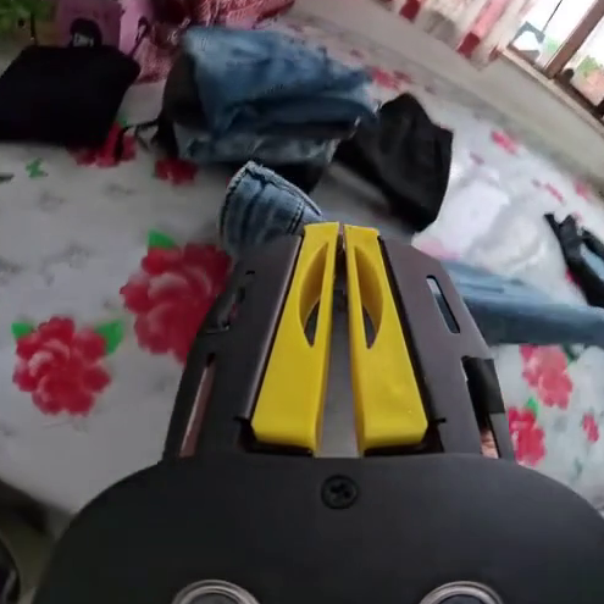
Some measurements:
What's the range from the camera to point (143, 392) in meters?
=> 0.422 m
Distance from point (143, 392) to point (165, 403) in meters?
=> 0.031 m
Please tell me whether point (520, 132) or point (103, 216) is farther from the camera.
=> point (520, 132)
